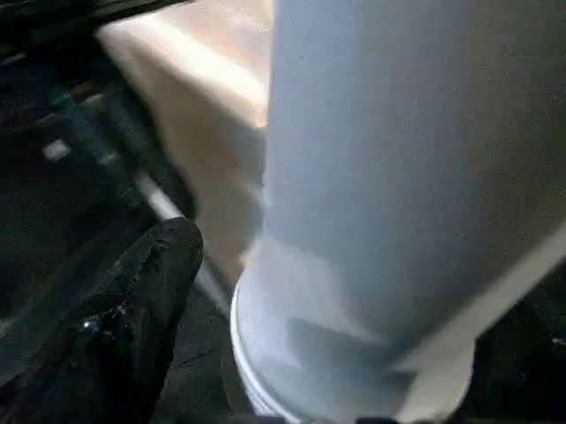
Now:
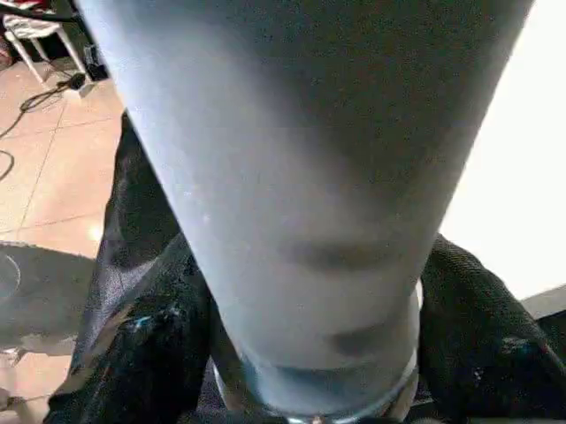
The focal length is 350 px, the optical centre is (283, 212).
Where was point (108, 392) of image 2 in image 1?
on the gripper
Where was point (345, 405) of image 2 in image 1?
out of view
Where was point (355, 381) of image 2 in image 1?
out of view
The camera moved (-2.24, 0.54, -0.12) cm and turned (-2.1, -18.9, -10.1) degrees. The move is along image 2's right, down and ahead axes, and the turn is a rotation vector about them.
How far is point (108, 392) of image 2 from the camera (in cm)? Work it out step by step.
Match in image 1: it moves with the camera, so can't triangulate
Estimated depth ≈ 5.5 cm
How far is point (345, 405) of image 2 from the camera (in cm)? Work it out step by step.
Match in image 1: out of view, so can't triangulate
Estimated depth ≈ 7.7 cm
